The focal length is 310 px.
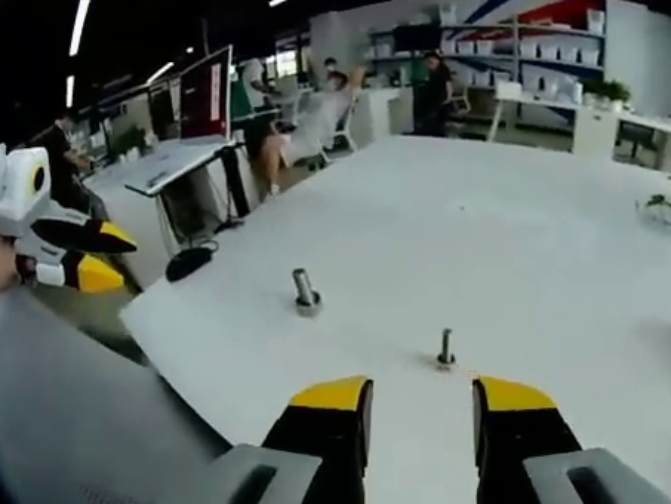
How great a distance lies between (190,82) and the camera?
78.8cm

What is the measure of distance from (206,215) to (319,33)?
4.88 m

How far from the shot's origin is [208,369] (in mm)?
371

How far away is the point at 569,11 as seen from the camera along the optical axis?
9.403ft

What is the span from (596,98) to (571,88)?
0.988 ft

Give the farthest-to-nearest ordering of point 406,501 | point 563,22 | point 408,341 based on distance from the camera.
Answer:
1. point 563,22
2. point 408,341
3. point 406,501

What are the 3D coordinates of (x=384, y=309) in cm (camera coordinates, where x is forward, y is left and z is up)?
(40.8, -6.3, -7.6)

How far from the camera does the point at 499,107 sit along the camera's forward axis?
8.333ft

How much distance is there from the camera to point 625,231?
1.371ft

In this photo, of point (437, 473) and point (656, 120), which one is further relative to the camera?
point (656, 120)

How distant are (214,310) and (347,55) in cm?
627.4

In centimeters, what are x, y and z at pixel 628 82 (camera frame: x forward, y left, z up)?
(266.3, -431.3, 269.0)

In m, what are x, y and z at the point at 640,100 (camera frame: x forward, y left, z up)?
(2.649, -4.536, 2.420)

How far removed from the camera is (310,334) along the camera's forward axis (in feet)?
1.30

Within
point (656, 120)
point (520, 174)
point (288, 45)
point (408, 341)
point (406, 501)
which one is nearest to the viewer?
point (406, 501)

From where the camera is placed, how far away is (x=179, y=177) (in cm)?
63.6

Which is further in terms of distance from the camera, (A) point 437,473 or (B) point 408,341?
(B) point 408,341

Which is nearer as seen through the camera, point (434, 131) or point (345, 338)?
point (345, 338)

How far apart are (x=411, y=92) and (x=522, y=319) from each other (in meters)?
3.98

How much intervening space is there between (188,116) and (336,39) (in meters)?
5.79

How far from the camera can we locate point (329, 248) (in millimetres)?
566

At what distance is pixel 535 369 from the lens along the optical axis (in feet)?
0.90

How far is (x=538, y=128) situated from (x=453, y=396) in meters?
5.41
